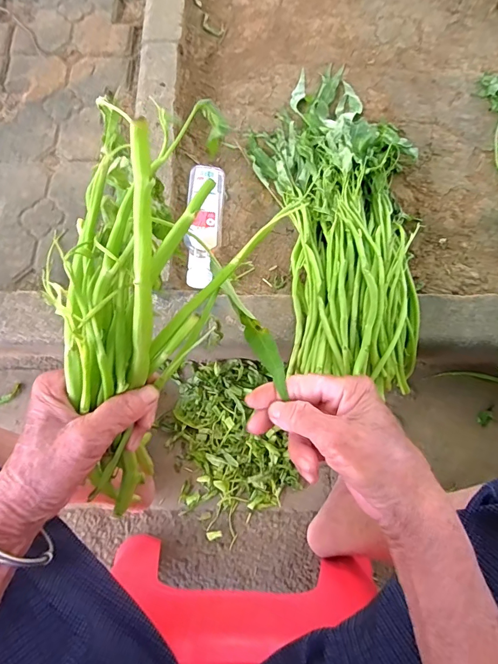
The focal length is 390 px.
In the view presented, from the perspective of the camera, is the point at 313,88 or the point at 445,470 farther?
the point at 313,88

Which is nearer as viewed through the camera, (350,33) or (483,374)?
(483,374)

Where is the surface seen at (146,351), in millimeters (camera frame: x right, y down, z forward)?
(-68, 13, 259)

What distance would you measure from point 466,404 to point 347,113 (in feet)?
1.91

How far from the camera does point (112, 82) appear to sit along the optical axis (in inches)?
30.46

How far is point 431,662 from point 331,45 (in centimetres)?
98.7

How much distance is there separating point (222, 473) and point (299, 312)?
0.983 feet

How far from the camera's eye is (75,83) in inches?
30.54

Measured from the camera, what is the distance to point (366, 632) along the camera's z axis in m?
0.31

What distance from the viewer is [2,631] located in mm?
269

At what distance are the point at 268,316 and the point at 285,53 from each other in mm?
586

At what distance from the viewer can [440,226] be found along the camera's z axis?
0.69 metres

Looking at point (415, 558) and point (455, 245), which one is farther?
point (455, 245)

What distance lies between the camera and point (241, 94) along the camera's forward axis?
0.78 m

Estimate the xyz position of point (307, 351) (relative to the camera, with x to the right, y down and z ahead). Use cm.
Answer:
(8.9, 3.0, 59.3)

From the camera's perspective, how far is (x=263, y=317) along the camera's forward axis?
61.7 cm

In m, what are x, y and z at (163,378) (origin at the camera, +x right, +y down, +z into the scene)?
(-0.061, 0.033, 0.279)

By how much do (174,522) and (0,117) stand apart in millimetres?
825

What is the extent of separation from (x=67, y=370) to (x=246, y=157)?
59.9 cm

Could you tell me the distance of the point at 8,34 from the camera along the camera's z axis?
2.650 ft

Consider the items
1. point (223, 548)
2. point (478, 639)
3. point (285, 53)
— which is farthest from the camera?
point (285, 53)

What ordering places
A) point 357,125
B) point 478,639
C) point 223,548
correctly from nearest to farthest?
1. point 478,639
2. point 223,548
3. point 357,125

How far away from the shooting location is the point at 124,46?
0.81 meters
